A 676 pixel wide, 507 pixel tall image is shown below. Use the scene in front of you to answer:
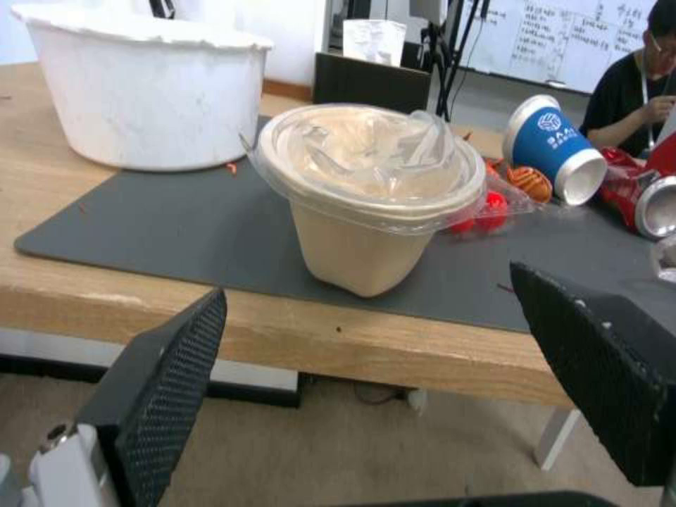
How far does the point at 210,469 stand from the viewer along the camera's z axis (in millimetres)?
923

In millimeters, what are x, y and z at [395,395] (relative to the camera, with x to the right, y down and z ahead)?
(209, 371, 1219)

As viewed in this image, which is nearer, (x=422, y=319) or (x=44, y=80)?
(x=422, y=319)

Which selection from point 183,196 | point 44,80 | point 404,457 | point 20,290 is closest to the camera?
point 20,290

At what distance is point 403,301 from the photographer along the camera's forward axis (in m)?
0.22

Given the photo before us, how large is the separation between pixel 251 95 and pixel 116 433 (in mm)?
325

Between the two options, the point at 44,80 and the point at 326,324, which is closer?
the point at 326,324

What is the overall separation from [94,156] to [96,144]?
0.01 m

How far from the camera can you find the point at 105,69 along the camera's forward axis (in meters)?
0.27

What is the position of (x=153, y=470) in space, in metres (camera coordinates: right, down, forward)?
(-0.040, 0.035, 0.074)

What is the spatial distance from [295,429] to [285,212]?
87.7 cm

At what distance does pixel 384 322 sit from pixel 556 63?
2.92 m

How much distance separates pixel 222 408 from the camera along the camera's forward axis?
1.07 meters

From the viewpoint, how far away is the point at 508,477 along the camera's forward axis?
105.4 cm

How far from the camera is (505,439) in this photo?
1160 millimetres

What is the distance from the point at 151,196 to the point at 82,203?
0.05 m

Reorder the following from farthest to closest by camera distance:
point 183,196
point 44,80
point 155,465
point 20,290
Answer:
point 44,80 → point 183,196 → point 20,290 → point 155,465

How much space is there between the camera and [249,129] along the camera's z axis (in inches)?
14.50

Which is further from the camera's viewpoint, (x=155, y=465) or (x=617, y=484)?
(x=617, y=484)

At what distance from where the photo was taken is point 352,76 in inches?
25.57

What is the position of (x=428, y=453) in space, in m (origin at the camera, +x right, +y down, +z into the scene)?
(0.287, 0.462, 1.069)

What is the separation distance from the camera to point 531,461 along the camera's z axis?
3.653 feet

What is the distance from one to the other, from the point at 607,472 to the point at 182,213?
1.46 meters
